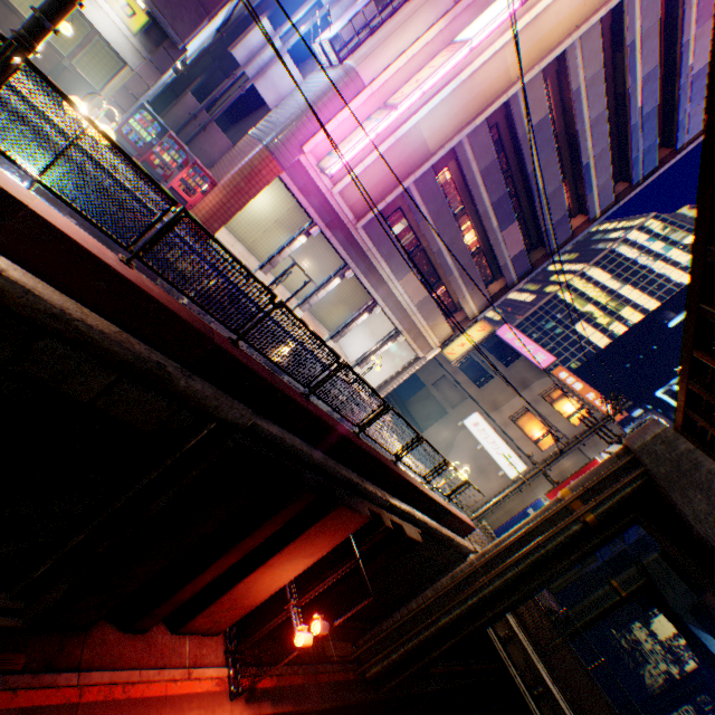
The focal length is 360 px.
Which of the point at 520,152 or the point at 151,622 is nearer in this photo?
the point at 151,622

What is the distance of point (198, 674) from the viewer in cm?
947

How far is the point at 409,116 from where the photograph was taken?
1533cm

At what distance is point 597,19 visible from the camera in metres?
15.6

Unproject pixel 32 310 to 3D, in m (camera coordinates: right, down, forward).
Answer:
(-4.40, -0.64, 4.85)

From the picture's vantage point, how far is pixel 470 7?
13.9m

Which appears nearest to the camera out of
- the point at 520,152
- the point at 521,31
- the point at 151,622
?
the point at 151,622

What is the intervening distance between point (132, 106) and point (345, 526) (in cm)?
1518

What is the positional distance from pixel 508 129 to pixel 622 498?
17.9 m

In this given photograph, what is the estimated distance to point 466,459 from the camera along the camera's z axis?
29.0 metres

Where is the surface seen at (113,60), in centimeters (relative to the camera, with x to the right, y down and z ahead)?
(-918, -1116, 1345)

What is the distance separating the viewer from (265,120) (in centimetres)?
1738

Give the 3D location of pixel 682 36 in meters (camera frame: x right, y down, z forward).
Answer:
(15.99, -15.82, 17.61)

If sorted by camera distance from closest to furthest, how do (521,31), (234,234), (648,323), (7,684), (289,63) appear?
(7,684)
(521,31)
(289,63)
(234,234)
(648,323)

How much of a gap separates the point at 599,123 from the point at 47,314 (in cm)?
2470

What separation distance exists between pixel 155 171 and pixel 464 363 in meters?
29.1

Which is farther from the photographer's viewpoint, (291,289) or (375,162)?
(291,289)

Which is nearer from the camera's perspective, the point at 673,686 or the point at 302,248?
the point at 302,248

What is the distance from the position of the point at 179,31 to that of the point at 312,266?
15212 millimetres

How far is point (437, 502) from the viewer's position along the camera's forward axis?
525 inches

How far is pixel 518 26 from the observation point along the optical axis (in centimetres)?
1462

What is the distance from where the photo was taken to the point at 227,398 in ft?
23.3

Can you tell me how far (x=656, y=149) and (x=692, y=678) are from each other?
3041 inches
